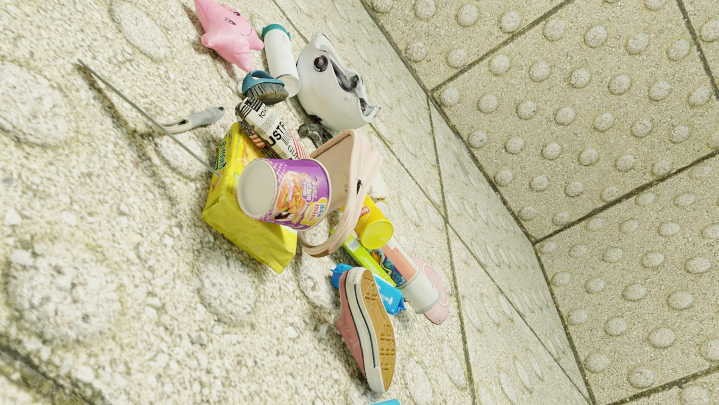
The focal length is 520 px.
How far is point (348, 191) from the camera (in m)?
0.894
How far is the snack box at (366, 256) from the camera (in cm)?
105.8
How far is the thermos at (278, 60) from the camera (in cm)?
125.2
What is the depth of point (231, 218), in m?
0.803
